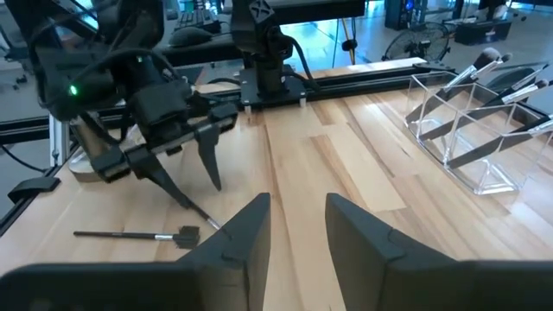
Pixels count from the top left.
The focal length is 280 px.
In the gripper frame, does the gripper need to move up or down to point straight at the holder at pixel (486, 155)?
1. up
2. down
2.
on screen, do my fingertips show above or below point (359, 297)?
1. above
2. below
1.
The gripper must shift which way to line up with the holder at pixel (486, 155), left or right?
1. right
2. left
1.
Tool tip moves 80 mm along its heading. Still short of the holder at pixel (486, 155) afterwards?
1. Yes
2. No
1.
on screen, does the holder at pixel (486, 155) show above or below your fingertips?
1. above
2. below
1.
